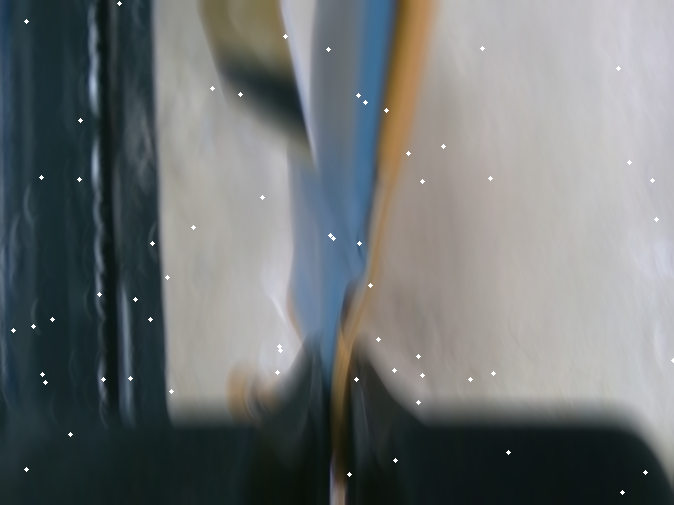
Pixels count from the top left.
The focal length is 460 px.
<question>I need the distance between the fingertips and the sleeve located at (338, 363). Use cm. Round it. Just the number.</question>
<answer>3</answer>
